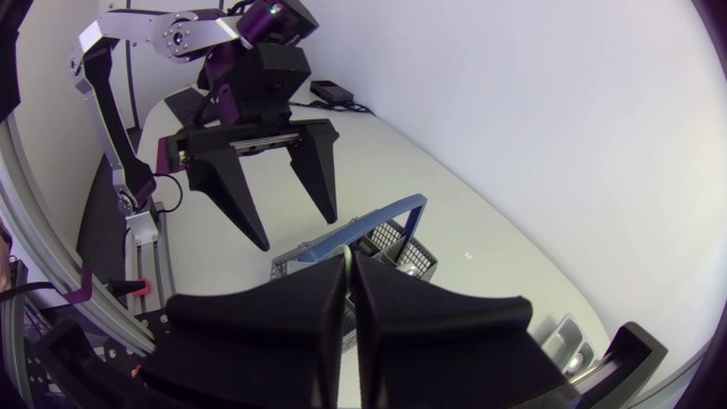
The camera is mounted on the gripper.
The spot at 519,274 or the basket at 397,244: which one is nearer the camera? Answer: That's the basket at 397,244.
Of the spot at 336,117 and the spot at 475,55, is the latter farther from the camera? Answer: no
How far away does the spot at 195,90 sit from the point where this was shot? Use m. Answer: The camera is 1.041 metres from the spot at 195,90.
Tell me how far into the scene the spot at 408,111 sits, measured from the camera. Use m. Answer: Approximately 0.990 metres.
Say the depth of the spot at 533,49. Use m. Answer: Roughly 0.522 metres.
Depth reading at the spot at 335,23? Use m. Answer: It's 1.220 metres away.
